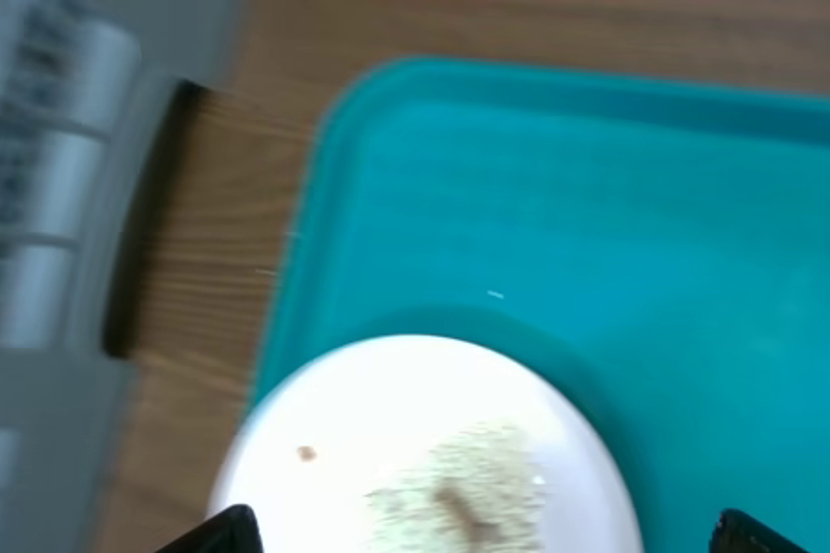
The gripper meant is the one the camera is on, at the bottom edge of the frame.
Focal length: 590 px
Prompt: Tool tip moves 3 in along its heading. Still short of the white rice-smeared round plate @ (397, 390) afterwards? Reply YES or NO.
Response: YES.

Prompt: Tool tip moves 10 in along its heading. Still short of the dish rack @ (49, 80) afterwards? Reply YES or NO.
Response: NO.

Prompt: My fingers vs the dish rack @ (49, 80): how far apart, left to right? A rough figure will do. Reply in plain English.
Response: The TCP must translate sideways to align with the dish rack @ (49, 80), by 0.18 m to the left.

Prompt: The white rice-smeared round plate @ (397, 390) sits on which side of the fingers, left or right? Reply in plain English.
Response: The white rice-smeared round plate @ (397, 390) lies to the gripper's left.

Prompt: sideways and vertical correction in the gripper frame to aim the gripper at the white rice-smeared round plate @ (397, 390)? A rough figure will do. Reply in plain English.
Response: The alignment correction needed for the white rice-smeared round plate @ (397, 390) in the gripper's frame is 0.04 m to the left and 0.06 m down.

